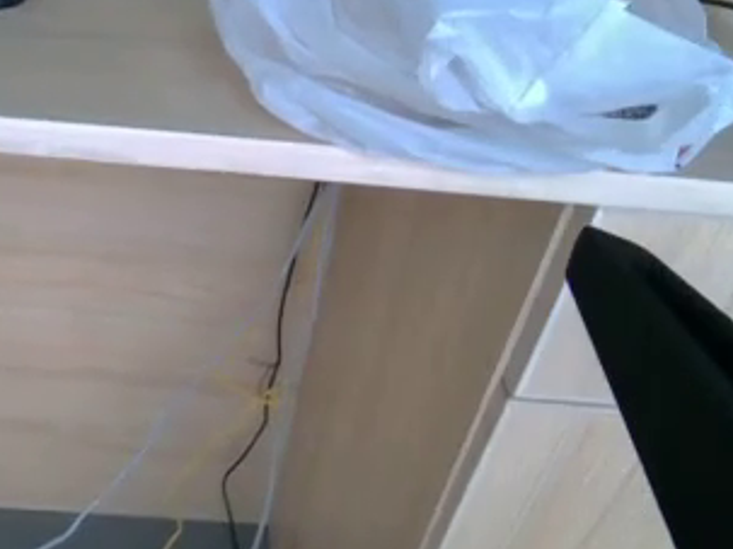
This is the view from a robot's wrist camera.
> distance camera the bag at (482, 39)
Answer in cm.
26.6 cm
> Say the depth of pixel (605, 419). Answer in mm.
503 mm
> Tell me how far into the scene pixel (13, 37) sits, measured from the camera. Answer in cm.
39.7 cm
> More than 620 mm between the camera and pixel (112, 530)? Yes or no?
yes
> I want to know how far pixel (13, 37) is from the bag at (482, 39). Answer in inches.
10.4 in
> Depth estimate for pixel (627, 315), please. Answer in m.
0.122 m
